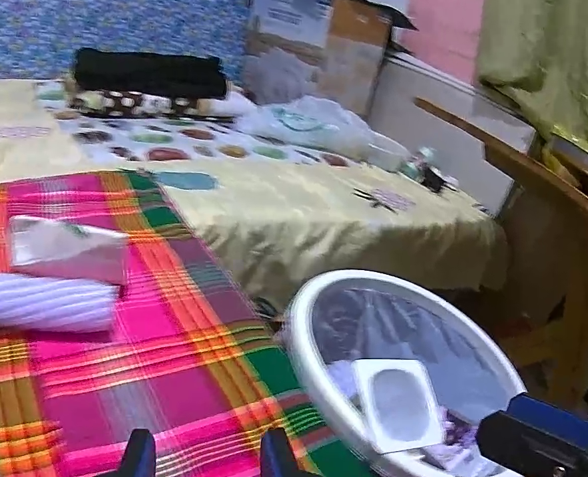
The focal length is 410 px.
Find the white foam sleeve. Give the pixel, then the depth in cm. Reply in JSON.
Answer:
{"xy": [29, 306], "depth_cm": 19.7}

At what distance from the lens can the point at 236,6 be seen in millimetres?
1353

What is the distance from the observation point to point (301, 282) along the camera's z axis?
70.4cm

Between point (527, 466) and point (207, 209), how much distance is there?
549mm

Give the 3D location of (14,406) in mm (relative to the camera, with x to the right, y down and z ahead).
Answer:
(-143, 82, 162)

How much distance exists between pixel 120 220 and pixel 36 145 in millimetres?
484

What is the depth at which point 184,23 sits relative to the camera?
1282 millimetres

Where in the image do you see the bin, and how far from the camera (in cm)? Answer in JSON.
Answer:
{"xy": [302, 309], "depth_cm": 30.5}

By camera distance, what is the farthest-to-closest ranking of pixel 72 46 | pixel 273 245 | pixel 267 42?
pixel 267 42 → pixel 72 46 → pixel 273 245

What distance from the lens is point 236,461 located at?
185mm

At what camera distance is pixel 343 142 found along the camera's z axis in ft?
3.70

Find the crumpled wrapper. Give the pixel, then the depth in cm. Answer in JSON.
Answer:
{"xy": [69, 249], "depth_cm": 23.4}

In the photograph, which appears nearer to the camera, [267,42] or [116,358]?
[116,358]

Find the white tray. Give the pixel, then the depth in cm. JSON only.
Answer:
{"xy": [399, 406], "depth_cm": 23.9}

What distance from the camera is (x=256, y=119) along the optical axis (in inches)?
42.96

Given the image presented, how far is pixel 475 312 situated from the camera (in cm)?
119.3

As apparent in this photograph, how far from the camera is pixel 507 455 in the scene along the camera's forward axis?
121 millimetres

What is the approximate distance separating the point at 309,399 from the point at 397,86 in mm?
1362

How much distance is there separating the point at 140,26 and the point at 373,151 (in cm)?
85.8

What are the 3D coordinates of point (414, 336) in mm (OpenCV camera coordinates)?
(132, 98, 418)

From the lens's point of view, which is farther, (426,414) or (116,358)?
(426,414)
